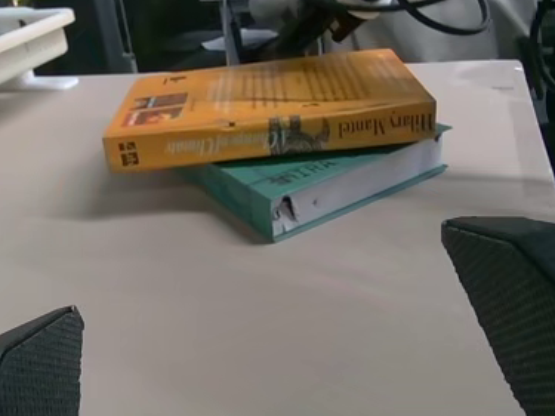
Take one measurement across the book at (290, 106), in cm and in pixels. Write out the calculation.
Actual size ≈ 22.3 cm
Endpoints: (110, 126), (427, 92)
Apparent size = √((427 − 110)² + (126 − 92)²) = 319 px
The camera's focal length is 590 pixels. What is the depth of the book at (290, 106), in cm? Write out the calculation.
Distance from the camera = focal length × actual size ÷ apparent size = 590 × 22.3 ÷ 319 = 41.2 cm
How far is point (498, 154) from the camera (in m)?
0.45
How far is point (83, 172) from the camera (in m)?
0.49
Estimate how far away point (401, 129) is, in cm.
39.2
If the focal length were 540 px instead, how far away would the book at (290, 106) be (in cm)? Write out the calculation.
Distance from the camera = focal length × actual size ÷ apparent size = 540 × 22.3 ÷ 319 = 37.7 cm
